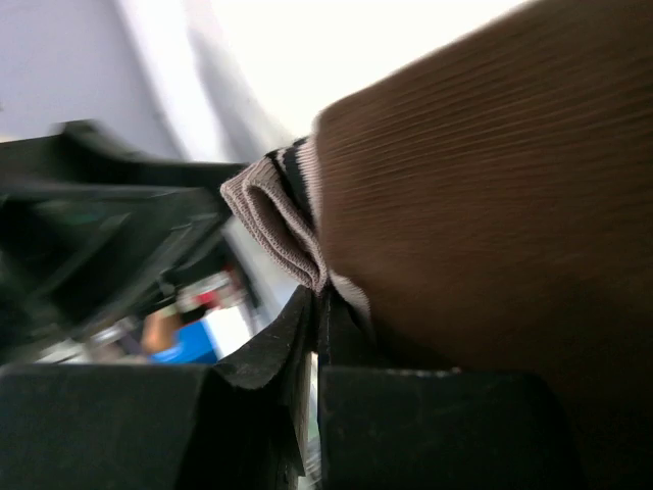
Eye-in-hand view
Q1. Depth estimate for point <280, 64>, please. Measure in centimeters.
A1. 11.7 centimeters.

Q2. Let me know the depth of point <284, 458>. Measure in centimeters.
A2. 6.7 centimeters.

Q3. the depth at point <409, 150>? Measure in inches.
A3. 2.9 inches.

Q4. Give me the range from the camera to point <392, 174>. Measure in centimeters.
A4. 7.9 centimeters.

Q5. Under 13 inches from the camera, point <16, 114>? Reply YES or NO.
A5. NO.

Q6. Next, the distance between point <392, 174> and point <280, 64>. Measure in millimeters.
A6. 61 millimeters.

